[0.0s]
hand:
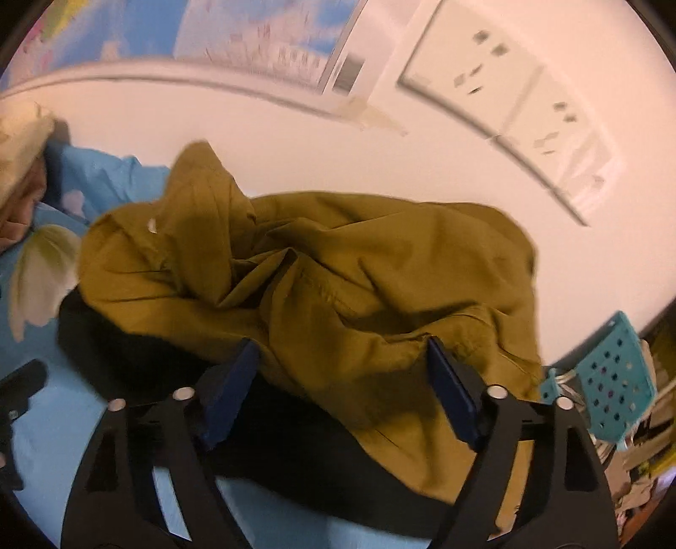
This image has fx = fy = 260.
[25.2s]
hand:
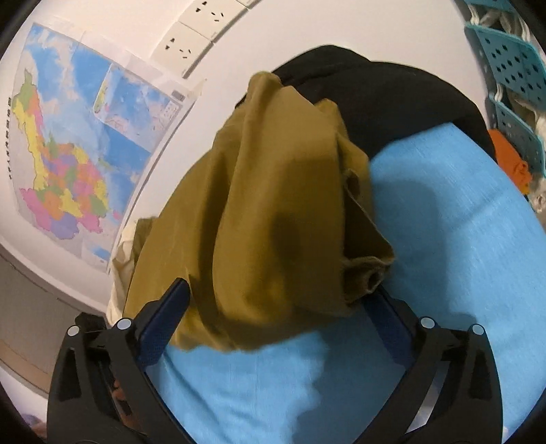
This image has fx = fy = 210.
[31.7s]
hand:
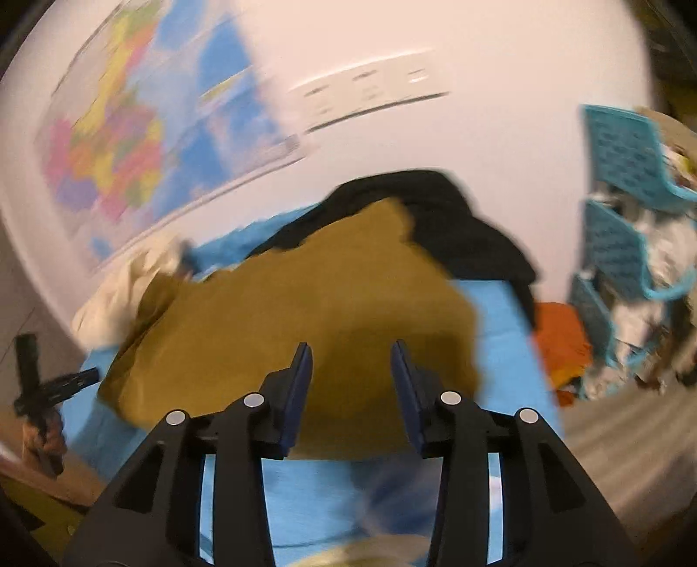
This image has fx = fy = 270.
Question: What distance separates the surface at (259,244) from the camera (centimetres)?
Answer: 51.8 centimeters.

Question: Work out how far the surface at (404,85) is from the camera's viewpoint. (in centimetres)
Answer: 36.8 centimeters.

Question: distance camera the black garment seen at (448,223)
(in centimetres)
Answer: 30.6 centimeters.

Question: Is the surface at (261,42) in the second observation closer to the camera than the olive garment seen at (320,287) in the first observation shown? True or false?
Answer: False.

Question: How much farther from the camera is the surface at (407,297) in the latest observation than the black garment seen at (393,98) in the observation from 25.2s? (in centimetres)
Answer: 8.8 centimeters.

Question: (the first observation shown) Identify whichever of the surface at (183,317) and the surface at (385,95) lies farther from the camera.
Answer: The surface at (385,95).

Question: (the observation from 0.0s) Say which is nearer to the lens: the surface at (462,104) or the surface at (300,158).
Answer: The surface at (462,104).

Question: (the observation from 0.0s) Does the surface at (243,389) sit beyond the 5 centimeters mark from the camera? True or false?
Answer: True.

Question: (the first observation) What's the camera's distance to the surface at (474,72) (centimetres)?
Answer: 12.2 centimeters.

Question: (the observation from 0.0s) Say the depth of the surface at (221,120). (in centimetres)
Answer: 17.2 centimeters.

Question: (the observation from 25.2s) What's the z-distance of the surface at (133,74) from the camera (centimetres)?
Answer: 26.1 centimeters.

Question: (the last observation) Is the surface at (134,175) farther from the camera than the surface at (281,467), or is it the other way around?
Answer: The surface at (134,175).

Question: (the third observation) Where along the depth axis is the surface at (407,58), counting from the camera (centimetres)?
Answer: 33.4 centimeters.

